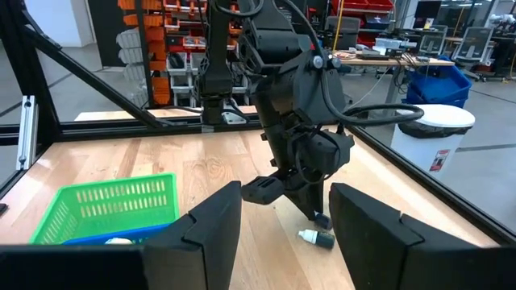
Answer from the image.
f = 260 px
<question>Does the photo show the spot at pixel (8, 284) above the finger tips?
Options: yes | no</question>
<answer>no</answer>
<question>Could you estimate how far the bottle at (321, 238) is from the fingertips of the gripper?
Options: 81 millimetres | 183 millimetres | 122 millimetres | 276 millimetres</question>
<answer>276 millimetres</answer>
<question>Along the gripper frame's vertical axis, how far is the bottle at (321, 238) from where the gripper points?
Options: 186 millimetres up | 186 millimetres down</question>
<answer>186 millimetres down</answer>
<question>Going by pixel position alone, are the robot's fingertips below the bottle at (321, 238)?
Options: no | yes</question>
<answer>no</answer>
